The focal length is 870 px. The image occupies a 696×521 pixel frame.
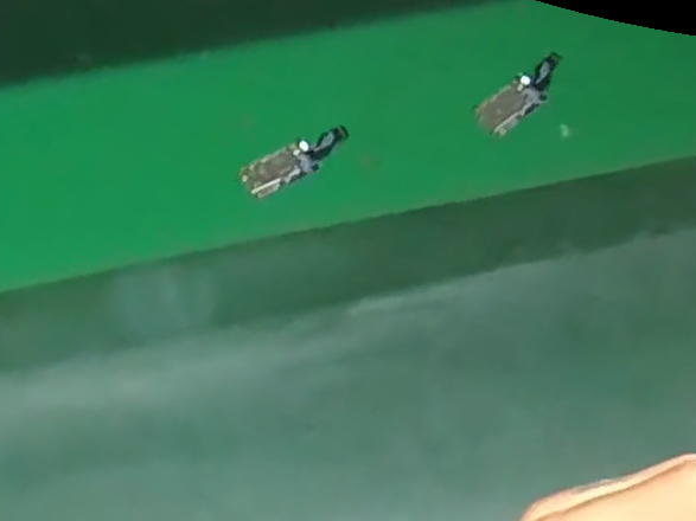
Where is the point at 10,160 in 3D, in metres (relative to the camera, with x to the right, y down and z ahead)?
(-0.174, -0.051, 0.443)

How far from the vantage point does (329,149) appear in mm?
449

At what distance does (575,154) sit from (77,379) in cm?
26.5

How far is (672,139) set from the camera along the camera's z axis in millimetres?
443

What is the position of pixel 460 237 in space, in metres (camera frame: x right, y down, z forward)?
(0.055, -0.011, 0.421)

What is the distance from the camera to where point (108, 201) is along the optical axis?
433mm

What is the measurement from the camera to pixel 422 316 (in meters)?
0.40

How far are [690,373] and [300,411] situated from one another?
0.18 meters

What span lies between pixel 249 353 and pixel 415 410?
7.8 centimetres

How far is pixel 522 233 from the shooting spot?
1.380 ft

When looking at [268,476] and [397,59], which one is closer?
[268,476]

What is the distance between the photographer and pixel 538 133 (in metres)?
0.45

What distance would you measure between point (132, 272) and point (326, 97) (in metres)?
0.14

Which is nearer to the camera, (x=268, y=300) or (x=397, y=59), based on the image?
(x=268, y=300)

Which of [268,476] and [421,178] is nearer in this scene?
[268,476]

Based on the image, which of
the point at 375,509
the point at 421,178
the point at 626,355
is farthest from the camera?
the point at 421,178

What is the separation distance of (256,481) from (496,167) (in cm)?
19.7

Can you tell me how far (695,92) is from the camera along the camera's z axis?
462mm

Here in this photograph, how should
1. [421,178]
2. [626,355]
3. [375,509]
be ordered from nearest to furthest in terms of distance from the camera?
[375,509] < [626,355] < [421,178]

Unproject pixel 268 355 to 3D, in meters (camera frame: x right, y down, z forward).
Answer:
(-0.035, 0.043, 0.386)

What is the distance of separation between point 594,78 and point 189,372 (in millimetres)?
264

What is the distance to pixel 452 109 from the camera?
45.9 centimetres

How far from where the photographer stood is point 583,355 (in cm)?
38.9
